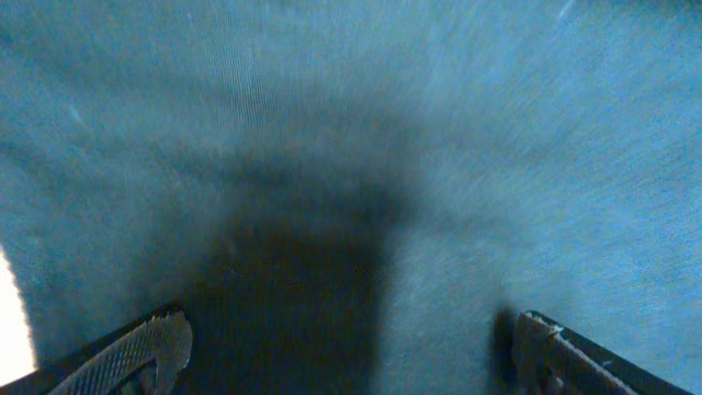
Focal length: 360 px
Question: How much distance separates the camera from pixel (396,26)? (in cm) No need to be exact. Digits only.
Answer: 11

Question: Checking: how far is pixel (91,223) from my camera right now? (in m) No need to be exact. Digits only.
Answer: 0.10

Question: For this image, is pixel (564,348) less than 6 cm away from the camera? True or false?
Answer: false

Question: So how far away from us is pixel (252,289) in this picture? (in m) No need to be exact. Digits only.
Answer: 0.10

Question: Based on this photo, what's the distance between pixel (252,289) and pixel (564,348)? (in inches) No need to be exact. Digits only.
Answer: 3

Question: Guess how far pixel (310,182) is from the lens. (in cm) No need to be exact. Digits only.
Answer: 10

